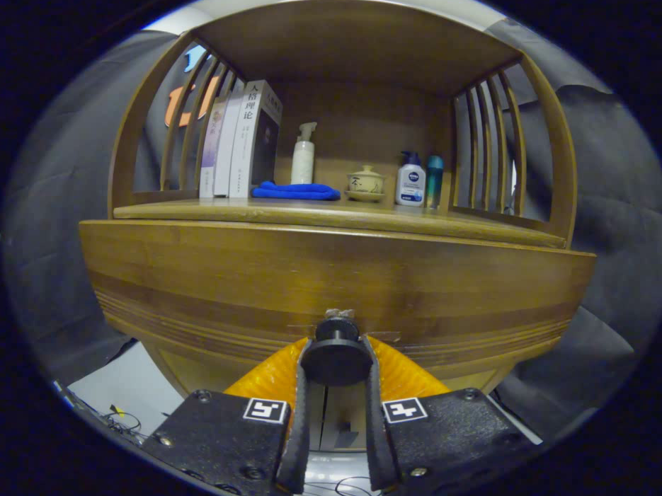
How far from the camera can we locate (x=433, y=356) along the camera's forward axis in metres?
0.161

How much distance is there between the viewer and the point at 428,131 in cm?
53.8

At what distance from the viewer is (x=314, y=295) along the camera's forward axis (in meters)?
0.147

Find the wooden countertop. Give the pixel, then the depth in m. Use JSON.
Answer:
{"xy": [447, 222], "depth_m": 0.143}

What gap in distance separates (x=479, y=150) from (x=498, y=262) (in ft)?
1.336

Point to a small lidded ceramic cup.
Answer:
[366,183]

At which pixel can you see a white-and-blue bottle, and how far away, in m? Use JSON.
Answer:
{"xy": [411, 182], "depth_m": 0.489}

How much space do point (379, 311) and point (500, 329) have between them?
0.129 meters

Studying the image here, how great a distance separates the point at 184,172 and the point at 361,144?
17.68 inches

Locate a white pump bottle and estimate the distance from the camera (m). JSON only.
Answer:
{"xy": [303, 155], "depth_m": 0.471}

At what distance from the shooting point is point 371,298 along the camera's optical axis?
14.7 centimetres

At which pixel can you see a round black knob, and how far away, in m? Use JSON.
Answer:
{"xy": [335, 356], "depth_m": 0.105}

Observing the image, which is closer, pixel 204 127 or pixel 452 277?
pixel 452 277

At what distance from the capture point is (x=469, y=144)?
411 mm

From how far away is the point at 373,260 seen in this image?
0.140m

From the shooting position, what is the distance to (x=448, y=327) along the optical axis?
0.154 meters

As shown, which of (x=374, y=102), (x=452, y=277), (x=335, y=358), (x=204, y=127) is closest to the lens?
(x=335, y=358)

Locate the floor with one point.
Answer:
(129, 381)

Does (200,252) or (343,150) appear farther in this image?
(343,150)

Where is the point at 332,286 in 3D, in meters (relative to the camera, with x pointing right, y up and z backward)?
(0.001, -0.028, -0.145)

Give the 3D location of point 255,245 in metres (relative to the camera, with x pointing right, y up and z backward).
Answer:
(-0.048, 0.002, -0.140)

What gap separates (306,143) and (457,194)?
383 mm

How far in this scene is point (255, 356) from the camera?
16.2cm
